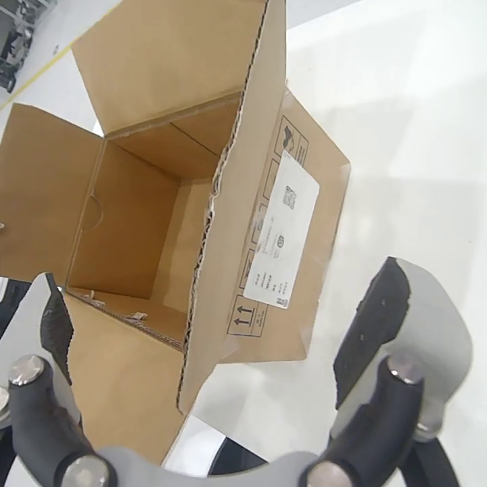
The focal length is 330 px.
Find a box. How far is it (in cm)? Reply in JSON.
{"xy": [150, 221], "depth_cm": 53.7}
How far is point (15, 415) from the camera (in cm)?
7.2
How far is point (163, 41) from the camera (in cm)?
31.2
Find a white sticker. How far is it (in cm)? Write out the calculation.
Location: (295, 191)
Endpoints: (264, 302), (302, 166)
Size in pixels = √((302 − 264)² + (302 − 166)²) = 141 px
Real size ≈ 12.4 cm
Depth = focal length × real size / size in pixels = 330 × 12.4 / 141 = 29.0 cm
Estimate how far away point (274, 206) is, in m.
0.263
